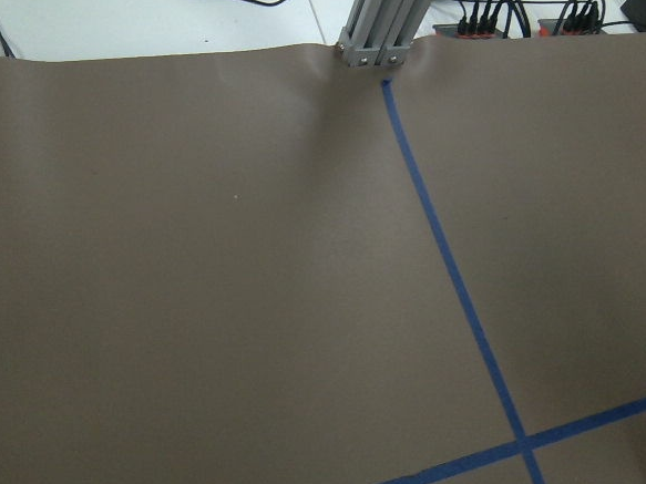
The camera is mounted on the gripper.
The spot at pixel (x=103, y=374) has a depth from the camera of 357 millimetres.
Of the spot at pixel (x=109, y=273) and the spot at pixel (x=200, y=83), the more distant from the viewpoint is the spot at pixel (x=200, y=83).
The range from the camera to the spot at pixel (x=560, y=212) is 506 millimetres.
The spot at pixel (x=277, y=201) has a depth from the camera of 441 millimetres.
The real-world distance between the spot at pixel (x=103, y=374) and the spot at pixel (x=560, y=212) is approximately 430 millimetres.
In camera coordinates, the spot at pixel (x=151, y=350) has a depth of 371 millimetres.
